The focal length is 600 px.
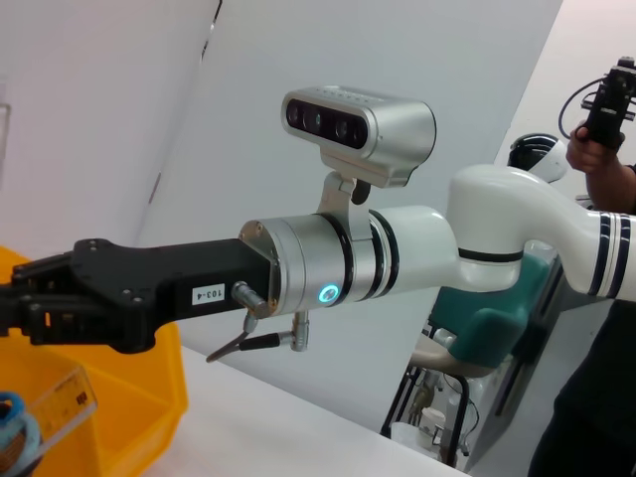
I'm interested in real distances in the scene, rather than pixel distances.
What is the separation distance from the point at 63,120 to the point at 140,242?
0.284 metres

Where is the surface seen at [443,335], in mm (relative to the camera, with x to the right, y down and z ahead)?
(382, 272, 1746)

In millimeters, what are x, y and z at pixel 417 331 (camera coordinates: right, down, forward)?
(138, 117, 780)

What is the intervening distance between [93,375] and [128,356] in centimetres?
3.2

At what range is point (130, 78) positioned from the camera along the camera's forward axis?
65.0cm

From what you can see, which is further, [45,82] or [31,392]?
[45,82]

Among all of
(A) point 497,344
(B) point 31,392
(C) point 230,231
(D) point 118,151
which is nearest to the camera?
(B) point 31,392

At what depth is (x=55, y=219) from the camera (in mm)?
620

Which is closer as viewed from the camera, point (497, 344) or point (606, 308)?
point (497, 344)

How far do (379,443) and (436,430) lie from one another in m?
1.363

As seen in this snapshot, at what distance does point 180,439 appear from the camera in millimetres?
570

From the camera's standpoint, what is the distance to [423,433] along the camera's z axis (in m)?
2.104

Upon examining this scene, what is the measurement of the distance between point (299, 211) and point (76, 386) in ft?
1.704

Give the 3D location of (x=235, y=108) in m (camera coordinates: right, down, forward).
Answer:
(-0.099, -0.173, 0.792)

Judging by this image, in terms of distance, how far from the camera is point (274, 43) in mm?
777

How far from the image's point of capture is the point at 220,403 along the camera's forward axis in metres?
0.677

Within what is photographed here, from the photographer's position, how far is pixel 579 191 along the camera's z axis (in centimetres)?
216.8

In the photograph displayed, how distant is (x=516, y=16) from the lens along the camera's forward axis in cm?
73.4

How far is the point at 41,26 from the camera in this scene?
0.489 metres

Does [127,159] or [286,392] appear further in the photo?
[286,392]

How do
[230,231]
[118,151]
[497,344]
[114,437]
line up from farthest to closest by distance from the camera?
1. [497,344]
2. [230,231]
3. [118,151]
4. [114,437]

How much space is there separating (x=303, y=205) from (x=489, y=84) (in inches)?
10.75

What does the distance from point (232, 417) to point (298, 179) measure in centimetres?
31.0
